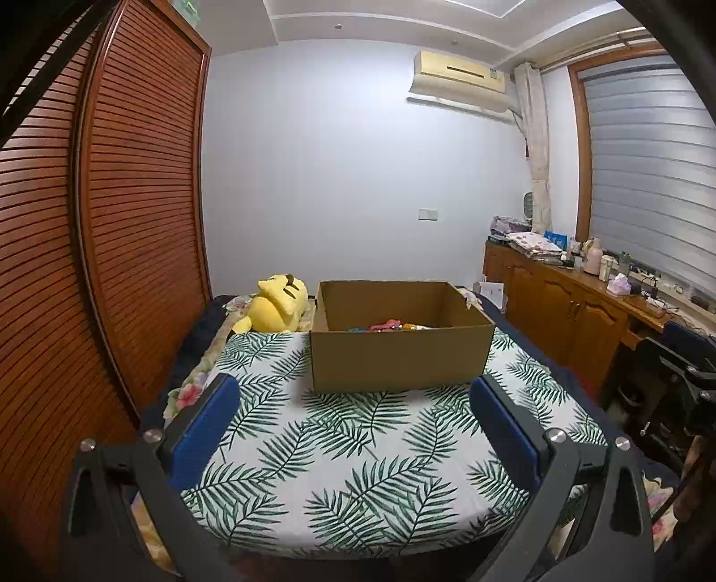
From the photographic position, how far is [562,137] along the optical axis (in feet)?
4.72

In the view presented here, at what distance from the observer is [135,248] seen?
2.086 feet

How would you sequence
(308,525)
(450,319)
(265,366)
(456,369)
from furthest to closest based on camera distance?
(450,319)
(265,366)
(456,369)
(308,525)

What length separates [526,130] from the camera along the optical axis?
1.67m

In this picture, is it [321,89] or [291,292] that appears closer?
[291,292]

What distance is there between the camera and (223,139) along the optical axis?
1.75 m

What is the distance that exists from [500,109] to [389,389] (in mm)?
2515

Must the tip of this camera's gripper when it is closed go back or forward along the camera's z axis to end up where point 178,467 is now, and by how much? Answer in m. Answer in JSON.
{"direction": "back", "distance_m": 0.074}

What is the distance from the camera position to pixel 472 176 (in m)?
2.05

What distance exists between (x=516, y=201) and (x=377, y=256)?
144.8 cm

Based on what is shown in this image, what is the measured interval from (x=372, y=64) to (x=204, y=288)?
2.09 m

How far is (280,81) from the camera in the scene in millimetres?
1631

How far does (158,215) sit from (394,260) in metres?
1.82

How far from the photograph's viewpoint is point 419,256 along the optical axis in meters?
2.28

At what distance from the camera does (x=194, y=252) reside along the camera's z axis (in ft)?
3.55

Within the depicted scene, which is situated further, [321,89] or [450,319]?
[321,89]

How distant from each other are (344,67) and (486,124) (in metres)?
1.31

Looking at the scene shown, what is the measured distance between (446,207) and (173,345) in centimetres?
214.2

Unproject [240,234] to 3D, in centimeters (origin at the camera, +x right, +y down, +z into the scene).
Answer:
(-94.7, -51.3, 206.1)

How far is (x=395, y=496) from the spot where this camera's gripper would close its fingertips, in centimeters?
24.0

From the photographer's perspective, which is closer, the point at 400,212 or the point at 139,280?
the point at 139,280

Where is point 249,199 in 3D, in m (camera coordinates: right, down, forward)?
(-0.847, -0.772, 1.969)

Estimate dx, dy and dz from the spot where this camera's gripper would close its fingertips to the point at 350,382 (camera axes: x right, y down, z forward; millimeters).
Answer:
(-10, 102, 300)

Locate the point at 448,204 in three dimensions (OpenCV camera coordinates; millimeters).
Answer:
(771, -778, 2132)

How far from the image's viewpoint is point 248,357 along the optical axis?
0.53m

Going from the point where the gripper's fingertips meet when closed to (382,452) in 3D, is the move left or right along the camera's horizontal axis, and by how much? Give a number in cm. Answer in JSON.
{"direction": "right", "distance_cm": 3.6}

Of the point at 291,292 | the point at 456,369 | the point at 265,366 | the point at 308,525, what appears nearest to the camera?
the point at 308,525
